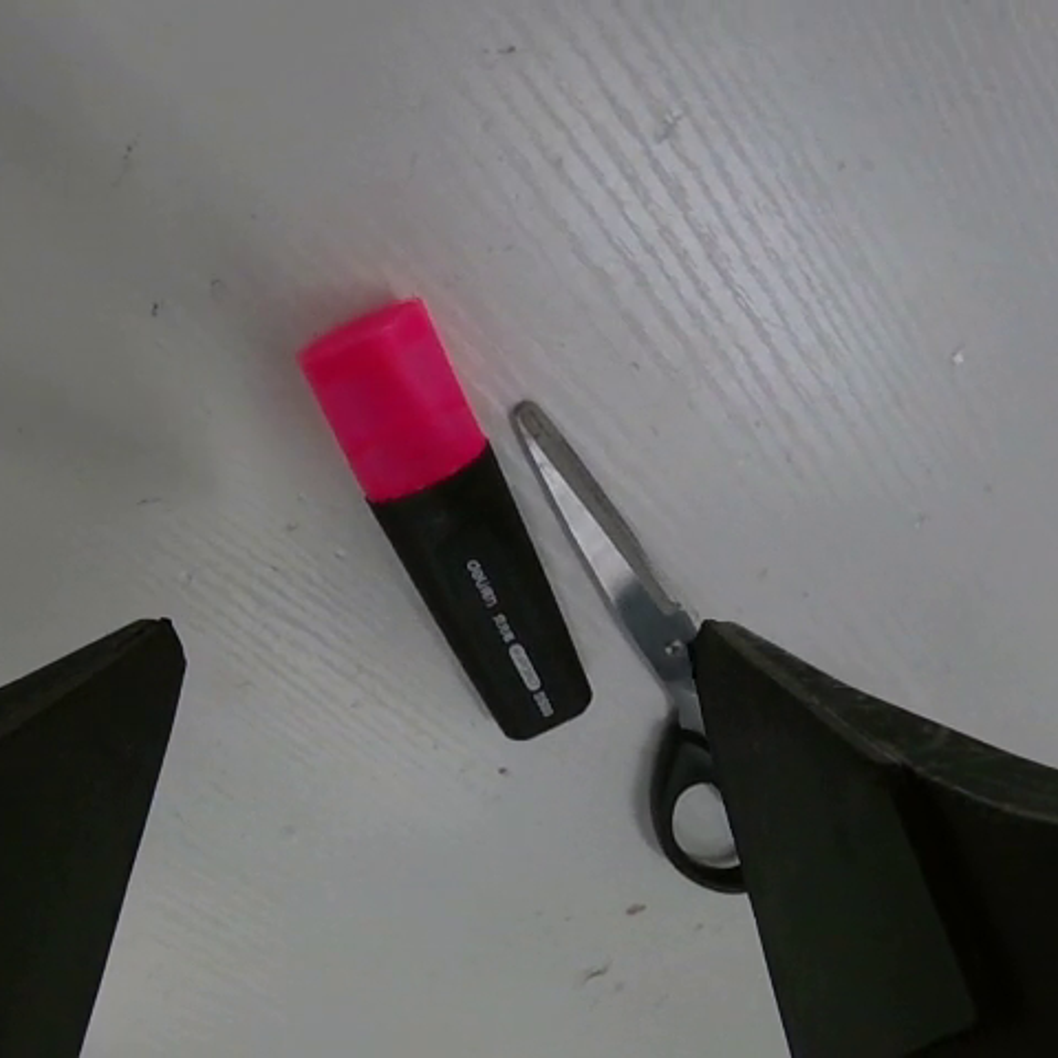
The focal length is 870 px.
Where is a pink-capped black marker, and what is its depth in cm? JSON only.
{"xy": [382, 375], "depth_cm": 15.6}
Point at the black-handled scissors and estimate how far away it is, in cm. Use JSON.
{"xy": [686, 803], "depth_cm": 23.6}
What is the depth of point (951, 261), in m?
0.18
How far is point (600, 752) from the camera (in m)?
0.22
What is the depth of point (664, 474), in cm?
19.4
